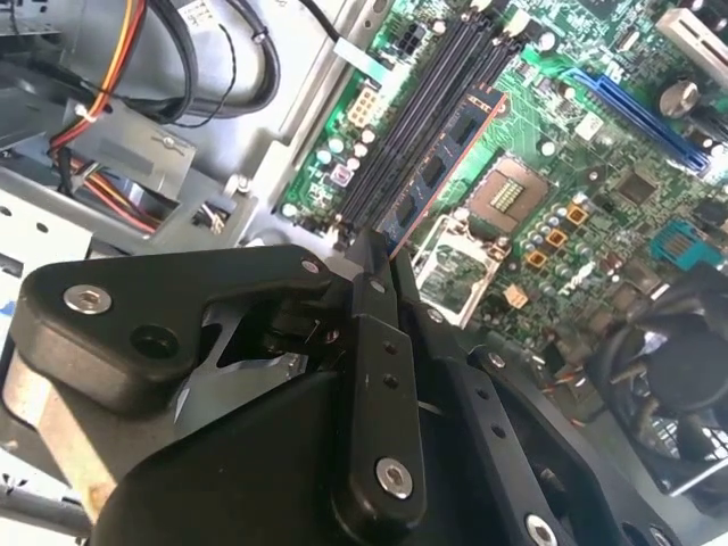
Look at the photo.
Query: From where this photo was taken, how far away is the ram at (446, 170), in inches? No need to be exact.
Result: 6
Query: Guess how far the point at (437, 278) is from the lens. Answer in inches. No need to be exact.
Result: 12
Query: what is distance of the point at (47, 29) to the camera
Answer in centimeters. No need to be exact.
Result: 23
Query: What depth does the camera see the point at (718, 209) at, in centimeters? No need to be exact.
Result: 28
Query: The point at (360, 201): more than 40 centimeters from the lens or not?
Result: No.
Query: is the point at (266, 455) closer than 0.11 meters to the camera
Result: Yes.
